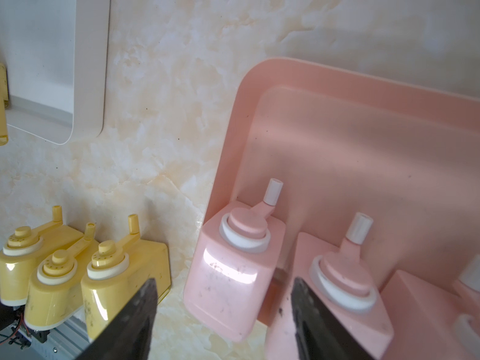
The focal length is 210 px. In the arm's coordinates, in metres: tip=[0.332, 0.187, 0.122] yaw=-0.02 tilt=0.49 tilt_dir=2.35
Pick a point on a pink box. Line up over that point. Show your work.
Pink box: at (381, 142)
Spot straight below the gripper: (243, 260)
Error right in the image ~ 0.086 m
Error up in the image ~ 0.067 m
Image right, in the arm's axes = (cos(yaw), sin(yaw)) = (cos(-0.02), sin(-0.02)) = (1.000, -0.020)
Image up, in the arm's axes = (-sin(yaw), cos(yaw)) = (0.020, 1.000)
Move = error right * image right + error up * image up = 0.086 * (1.000, -0.020) + 0.067 * (0.020, 1.000) = (0.087, 0.065) m
New position = tip + move = (0.332, 0.187) + (0.087, 0.065) = (0.419, 0.252) m
Distance to move = sqrt(0.087**2 + 0.065**2) = 0.109 m
Lined up before moving (within 0.02 m)? 0.109 >= 0.02, so no
